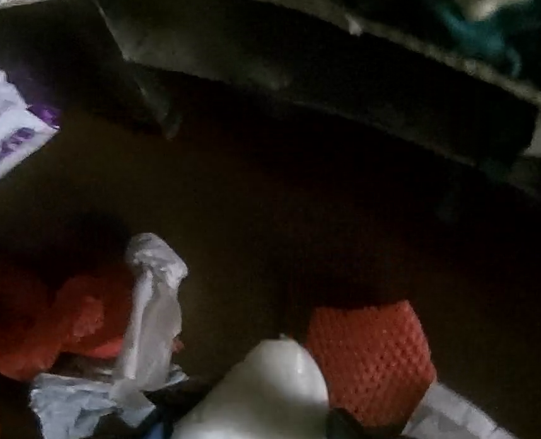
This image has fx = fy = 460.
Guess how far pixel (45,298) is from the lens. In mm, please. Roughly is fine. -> Roughly 342 millimeters.
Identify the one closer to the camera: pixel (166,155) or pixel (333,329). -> Pixel (333,329) is closer to the camera.
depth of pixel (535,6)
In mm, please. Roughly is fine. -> About 132 millimeters.
